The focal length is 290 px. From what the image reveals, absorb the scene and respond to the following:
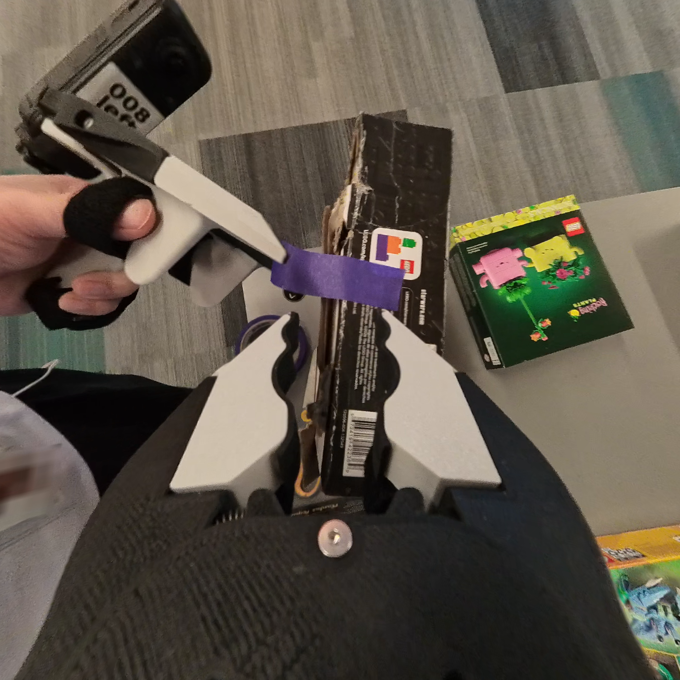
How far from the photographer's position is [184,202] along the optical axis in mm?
128

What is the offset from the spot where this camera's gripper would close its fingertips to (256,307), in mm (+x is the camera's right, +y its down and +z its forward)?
(-123, -35, 272)

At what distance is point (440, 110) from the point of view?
1.26m

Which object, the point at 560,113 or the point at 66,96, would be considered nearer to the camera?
the point at 66,96

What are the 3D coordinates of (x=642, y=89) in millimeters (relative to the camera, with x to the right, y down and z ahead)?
(1363, -1130, 1287)

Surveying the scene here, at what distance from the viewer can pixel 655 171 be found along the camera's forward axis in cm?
122.9

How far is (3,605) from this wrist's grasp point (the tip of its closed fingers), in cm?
25.9

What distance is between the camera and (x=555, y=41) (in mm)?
1321

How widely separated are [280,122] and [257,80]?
23.7 cm

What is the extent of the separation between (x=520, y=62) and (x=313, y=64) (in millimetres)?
946

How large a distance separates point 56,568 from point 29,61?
6.948ft

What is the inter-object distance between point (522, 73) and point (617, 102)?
0.44 meters

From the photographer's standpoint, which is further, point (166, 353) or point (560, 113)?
point (560, 113)

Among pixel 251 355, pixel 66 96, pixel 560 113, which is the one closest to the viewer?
pixel 251 355

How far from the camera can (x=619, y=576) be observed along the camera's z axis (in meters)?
0.33

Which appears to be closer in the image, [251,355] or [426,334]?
[251,355]

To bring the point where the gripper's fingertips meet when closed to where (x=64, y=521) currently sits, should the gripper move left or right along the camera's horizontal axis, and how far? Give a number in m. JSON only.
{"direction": "left", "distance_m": 0.196}

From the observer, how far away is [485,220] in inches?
15.87

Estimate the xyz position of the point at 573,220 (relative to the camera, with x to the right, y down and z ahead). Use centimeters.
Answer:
(33.1, -17.0, 40.4)

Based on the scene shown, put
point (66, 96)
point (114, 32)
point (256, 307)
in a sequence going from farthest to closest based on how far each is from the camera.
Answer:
point (256, 307)
point (114, 32)
point (66, 96)

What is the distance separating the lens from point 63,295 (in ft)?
0.55

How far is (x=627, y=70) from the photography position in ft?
4.27

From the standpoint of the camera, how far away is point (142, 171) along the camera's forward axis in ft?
0.41

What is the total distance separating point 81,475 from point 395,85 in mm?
1695

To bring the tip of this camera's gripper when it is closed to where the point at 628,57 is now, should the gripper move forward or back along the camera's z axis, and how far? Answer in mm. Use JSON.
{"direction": "forward", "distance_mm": 1157}

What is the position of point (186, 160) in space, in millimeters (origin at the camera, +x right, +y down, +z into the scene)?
(-654, -762, 1212)

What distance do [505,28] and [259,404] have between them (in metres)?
2.08
